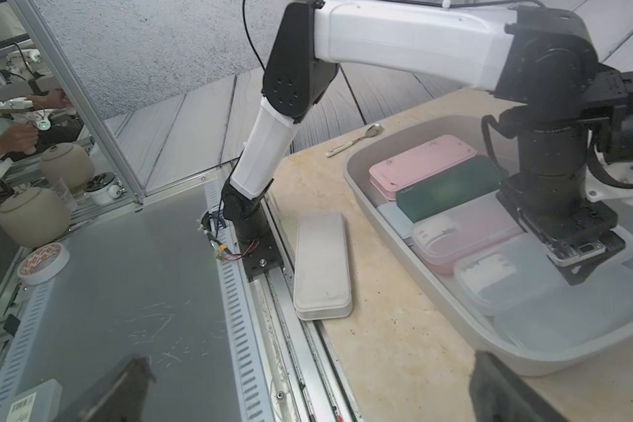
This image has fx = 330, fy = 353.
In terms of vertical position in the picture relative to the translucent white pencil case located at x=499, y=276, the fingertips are further down.
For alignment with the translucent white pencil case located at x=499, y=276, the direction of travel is right.
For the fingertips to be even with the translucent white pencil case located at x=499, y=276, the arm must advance 277 millimetres.
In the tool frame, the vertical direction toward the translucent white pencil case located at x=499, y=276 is down.
